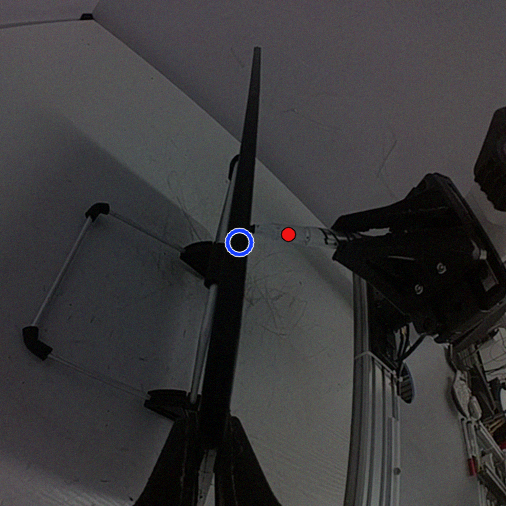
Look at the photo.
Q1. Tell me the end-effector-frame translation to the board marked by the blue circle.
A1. right: 0.7 centimeters, up: 4.9 centimeters, forward: 1.9 centimeters

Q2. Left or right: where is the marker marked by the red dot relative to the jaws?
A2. right

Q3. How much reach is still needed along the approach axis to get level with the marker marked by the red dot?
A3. 9.9 centimeters

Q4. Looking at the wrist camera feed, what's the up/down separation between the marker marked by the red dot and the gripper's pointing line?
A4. up: 1.7 centimeters

